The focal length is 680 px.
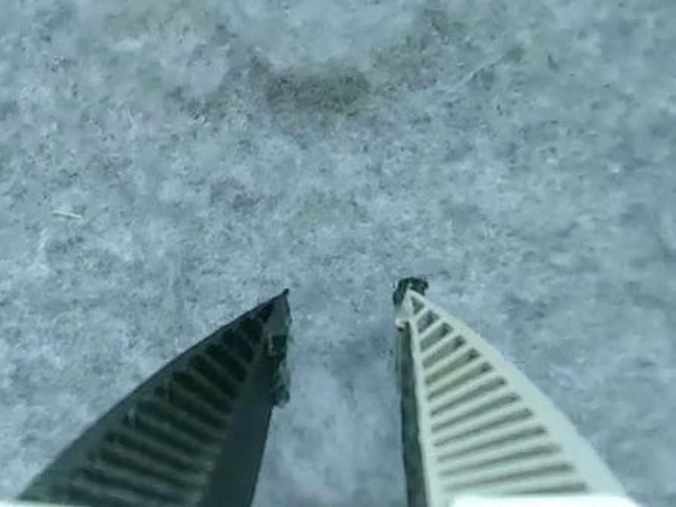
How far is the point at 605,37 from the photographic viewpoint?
12.2 cm

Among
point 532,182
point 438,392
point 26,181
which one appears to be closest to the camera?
point 438,392

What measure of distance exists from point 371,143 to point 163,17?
2.01 inches

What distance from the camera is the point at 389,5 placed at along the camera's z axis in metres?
0.129

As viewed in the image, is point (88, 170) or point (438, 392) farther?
point (88, 170)

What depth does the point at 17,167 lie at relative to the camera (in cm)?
14.6

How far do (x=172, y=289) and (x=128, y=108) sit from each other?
3.9 centimetres

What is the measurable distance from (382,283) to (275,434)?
0.120 ft

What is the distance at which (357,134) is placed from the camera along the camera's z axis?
13.1 cm

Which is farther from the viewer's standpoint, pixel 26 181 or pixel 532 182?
pixel 26 181

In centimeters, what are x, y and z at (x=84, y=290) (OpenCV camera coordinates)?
(-5.3, 0.8, 14.3)

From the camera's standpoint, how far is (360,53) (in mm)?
130

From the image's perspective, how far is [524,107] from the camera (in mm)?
125

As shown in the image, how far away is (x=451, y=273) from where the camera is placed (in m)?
0.128

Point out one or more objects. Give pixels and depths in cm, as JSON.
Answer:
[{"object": "grey carpet", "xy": [538, 79], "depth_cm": 12.4}]

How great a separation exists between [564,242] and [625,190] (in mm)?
13

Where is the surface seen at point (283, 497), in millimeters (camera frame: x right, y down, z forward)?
(-11, 47, 137)

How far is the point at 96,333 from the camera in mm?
143
